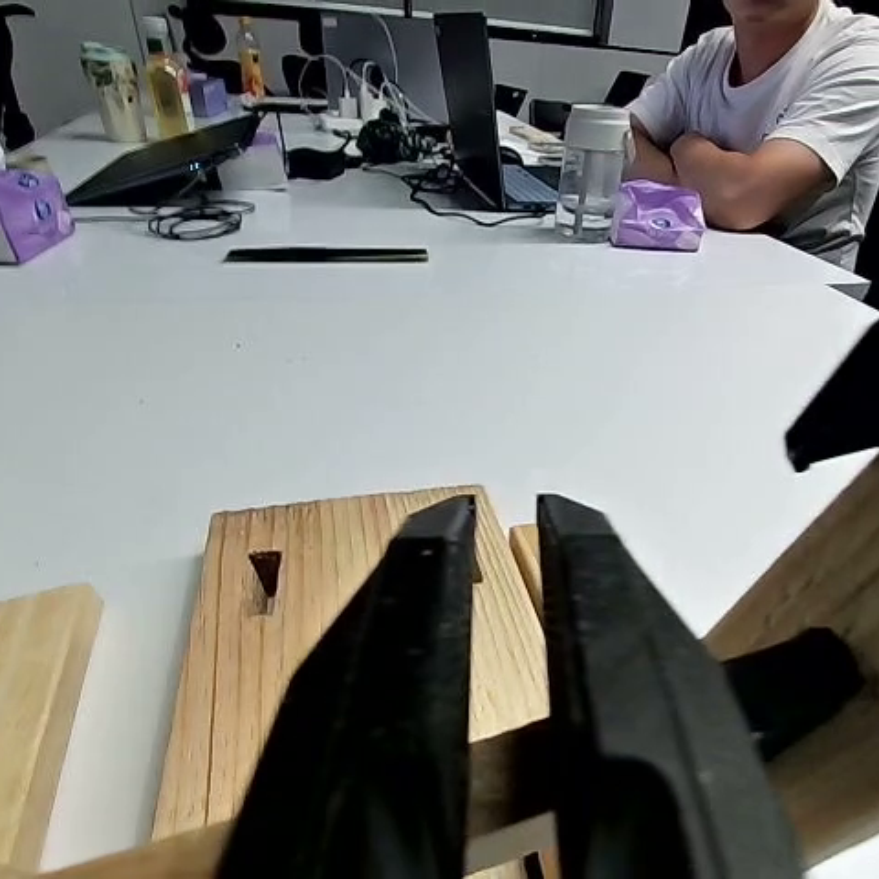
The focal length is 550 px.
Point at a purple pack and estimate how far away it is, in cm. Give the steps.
Position in the image: (658, 218)
Endpoints: (616, 211), (704, 220)
Apparent span = √((704 - 616)² + (220 - 211)²) = 88 px
Physical span ≈ 12.3 cm
Depth = focal length · physical span / apparent span = 550 · 12.3 / 88 = 76.9 cm
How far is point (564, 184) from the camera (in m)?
0.748
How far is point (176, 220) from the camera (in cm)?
69.6
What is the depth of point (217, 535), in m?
0.250
